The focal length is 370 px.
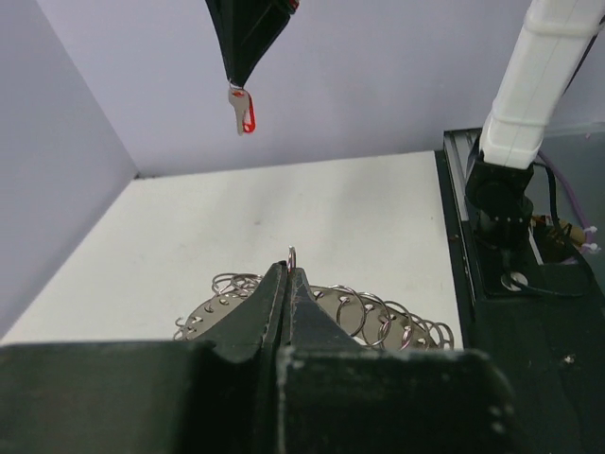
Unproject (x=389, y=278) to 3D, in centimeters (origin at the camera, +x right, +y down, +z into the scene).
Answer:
(12.4, 6.5, 51.4)

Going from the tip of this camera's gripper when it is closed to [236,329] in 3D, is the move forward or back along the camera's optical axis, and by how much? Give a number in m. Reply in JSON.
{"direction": "back", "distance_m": 0.065}

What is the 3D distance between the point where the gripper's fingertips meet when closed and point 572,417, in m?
0.363

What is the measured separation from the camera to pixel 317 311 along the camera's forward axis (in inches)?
3.82

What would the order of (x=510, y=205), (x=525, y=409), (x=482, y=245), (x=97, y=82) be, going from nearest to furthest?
(x=525, y=409), (x=510, y=205), (x=482, y=245), (x=97, y=82)

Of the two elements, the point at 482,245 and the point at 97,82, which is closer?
the point at 482,245

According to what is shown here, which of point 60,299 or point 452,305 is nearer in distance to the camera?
point 452,305

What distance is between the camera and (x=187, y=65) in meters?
0.735

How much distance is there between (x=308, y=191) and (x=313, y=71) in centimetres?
22.8

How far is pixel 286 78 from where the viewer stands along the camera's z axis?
2.365ft

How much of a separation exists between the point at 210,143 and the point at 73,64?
31.3cm

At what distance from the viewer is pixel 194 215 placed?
0.730m

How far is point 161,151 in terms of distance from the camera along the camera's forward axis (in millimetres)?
894

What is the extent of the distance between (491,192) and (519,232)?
0.277 feet

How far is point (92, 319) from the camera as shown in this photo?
0.583 m

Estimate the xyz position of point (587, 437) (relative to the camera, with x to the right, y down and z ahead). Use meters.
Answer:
(0.259, 0.186, 0.333)

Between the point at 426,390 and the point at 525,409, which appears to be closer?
the point at 426,390

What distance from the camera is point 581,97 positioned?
0.647 m

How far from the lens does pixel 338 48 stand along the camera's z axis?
0.667m

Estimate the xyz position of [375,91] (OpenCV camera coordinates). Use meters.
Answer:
(0.144, -0.268, 0.709)

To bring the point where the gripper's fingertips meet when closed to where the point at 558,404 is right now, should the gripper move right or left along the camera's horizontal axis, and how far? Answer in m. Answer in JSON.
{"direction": "right", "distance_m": 0.255}

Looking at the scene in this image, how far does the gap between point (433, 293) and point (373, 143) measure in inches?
16.00

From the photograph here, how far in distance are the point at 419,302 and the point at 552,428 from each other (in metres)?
0.182

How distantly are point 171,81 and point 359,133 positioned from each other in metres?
0.405

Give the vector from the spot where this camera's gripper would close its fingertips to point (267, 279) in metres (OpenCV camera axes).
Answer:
(-0.006, -0.001, -0.023)

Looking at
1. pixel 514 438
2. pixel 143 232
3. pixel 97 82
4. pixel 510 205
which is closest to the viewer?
pixel 514 438

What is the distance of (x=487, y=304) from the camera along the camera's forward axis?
452 mm
